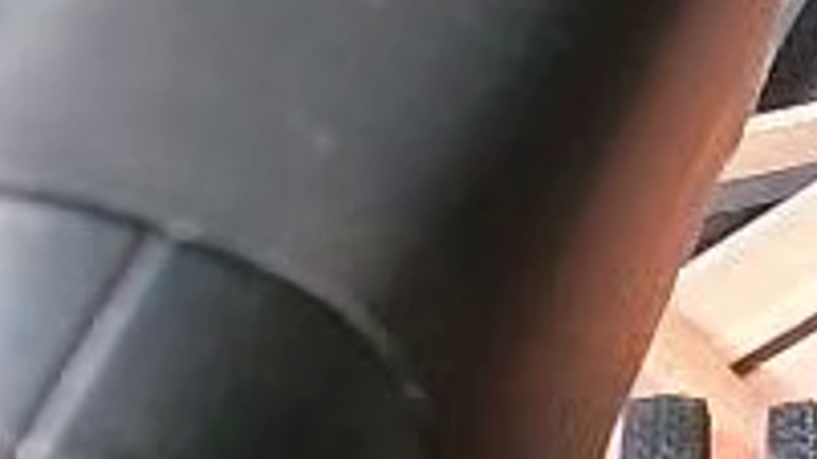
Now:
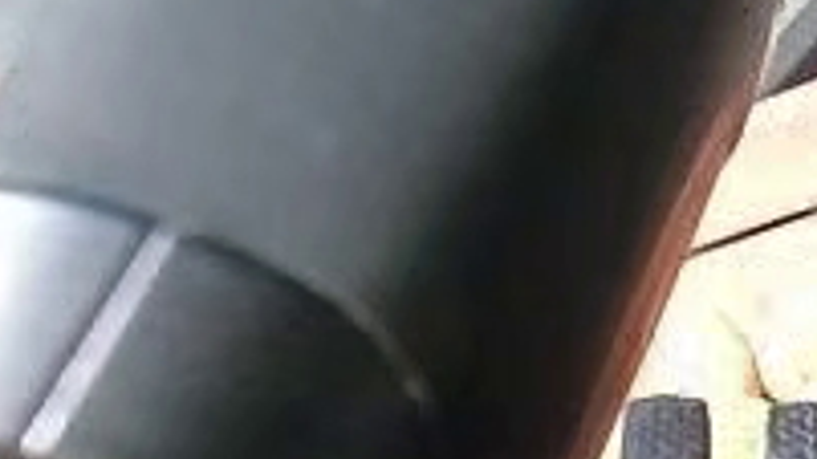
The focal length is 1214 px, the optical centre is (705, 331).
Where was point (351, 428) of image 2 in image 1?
on the gripper
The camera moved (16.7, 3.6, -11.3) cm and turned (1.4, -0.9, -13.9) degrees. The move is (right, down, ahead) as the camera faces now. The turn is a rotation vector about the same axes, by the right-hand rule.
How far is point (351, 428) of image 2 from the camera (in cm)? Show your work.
Match in image 1: it moves with the camera, so can't triangulate
Estimated depth: about 5.3 cm
